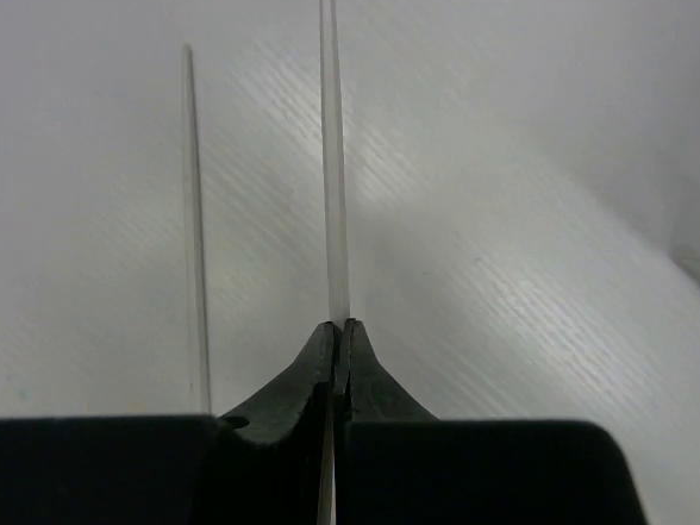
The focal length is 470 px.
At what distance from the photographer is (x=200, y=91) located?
0.595ft

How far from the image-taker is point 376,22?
175mm

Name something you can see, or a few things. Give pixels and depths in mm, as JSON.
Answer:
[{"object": "thin pale stick-like utensil", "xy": [332, 162], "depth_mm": 181}]

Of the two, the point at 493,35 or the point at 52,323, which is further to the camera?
the point at 52,323

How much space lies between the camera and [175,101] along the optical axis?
0.598 feet

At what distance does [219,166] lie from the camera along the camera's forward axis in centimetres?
18.4

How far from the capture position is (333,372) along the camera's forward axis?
10.1 cm

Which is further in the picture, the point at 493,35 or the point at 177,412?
the point at 177,412

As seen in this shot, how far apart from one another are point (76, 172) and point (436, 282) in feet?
0.487

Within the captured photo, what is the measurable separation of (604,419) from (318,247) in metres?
0.135

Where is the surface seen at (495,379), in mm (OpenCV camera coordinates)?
(59, 47, 186)

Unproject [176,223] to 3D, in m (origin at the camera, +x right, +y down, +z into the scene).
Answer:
(-0.068, -0.015, 0.187)

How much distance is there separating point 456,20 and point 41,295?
0.196 m

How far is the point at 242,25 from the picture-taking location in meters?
0.178

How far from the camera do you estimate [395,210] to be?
0.182 metres

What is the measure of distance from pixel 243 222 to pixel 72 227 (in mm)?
70

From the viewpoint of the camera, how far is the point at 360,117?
0.179m
